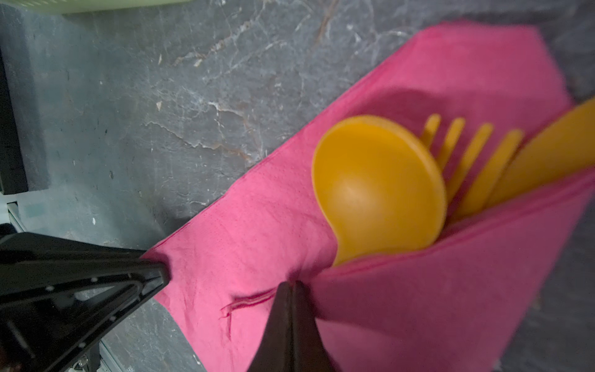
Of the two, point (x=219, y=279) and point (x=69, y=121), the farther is point (x=69, y=121).
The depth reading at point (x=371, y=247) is 66 millimetres.
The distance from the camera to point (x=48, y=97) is 221 millimetres.
